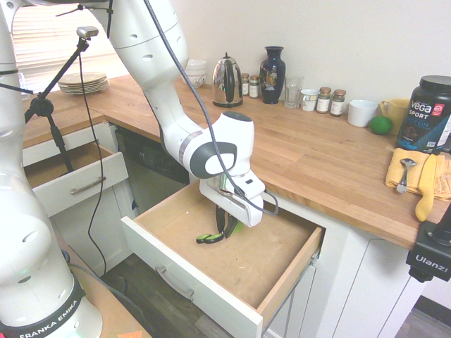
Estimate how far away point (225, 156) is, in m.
0.554
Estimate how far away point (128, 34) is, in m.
0.367
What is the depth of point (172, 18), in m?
0.387
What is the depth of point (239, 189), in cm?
61.6
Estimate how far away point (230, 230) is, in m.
0.738
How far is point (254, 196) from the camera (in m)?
0.618
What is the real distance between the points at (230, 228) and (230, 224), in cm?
1.5
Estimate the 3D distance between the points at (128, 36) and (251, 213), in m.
0.428
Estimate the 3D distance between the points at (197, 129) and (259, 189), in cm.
19.8
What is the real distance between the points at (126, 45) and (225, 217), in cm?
49.4
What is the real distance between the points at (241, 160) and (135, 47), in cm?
31.9
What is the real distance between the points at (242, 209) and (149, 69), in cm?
38.4
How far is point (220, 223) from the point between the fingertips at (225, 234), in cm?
3.9
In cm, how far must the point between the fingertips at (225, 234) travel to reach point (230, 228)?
4.9
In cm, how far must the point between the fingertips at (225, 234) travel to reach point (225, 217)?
5.5
